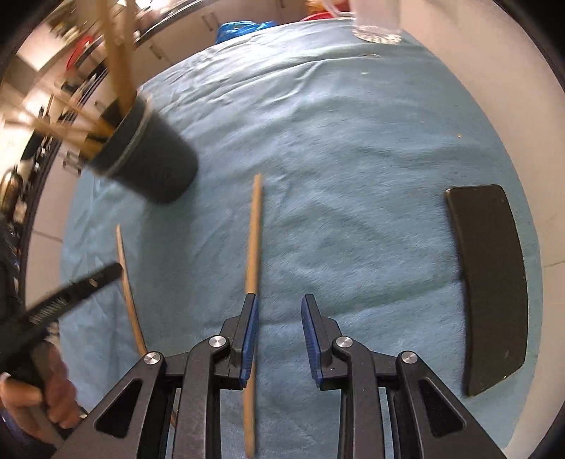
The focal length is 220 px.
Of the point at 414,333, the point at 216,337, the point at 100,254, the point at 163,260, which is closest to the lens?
the point at 216,337

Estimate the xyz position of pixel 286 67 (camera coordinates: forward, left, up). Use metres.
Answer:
(0.210, -0.010, 0.227)

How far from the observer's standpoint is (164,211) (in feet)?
0.654

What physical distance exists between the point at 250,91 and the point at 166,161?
0.134 m

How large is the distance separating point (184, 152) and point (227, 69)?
17.9 centimetres

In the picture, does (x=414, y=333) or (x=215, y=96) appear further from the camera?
(x=215, y=96)

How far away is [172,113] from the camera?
24.8 cm

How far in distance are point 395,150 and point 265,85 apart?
169 mm

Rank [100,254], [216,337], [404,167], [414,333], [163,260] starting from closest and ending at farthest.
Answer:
[216,337], [414,333], [404,167], [163,260], [100,254]

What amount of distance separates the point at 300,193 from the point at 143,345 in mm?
207

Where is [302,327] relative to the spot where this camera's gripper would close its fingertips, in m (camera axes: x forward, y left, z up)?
(0.011, -0.015, -0.021)

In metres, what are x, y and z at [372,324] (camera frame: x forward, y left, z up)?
(0.128, -0.062, -0.054)

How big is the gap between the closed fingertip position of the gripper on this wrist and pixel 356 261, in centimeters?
5.9

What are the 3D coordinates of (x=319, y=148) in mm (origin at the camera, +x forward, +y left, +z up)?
(169, -34, 81)

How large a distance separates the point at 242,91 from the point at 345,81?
0.123 meters

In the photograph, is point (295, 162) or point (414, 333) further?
point (295, 162)

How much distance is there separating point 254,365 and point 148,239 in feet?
0.526

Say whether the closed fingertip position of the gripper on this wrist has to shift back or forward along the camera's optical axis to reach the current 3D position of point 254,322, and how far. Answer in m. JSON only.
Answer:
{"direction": "back", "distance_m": 0.032}

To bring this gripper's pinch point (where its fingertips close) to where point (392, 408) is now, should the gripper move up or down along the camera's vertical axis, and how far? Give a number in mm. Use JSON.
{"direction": "down", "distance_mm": 20}

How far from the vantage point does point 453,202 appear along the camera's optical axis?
4.80 inches

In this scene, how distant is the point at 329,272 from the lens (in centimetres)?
14.5

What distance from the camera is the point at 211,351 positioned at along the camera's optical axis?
0.233ft

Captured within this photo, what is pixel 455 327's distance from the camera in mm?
108

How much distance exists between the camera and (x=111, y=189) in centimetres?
24.6

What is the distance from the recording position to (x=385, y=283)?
5.20 inches

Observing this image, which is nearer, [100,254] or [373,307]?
[373,307]

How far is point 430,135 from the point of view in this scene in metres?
0.145
